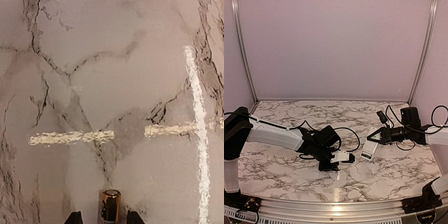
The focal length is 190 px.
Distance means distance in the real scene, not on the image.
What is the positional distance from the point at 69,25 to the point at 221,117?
114mm

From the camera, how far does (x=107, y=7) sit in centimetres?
11.8

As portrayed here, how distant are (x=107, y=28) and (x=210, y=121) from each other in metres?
0.086

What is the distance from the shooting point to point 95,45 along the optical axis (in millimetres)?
115

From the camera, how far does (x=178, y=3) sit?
0.114m

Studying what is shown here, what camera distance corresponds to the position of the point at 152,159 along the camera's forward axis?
0.104 metres

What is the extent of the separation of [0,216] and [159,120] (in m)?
0.130

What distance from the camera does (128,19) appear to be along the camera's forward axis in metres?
0.115

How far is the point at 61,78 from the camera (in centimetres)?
11.4

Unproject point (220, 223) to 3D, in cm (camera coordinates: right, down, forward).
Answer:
(7.1, 7.0, 9.5)

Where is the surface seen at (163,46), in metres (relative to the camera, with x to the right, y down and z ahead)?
(0.032, -0.041, 0.111)

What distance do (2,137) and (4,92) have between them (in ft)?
0.101

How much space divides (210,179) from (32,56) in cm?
13.9

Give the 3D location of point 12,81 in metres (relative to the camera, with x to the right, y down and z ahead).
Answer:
(-0.068, -0.022, 0.118)

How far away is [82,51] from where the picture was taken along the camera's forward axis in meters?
0.115

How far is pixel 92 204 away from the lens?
0.104m

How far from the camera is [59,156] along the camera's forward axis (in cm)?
10.9

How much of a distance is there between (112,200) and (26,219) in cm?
6.4
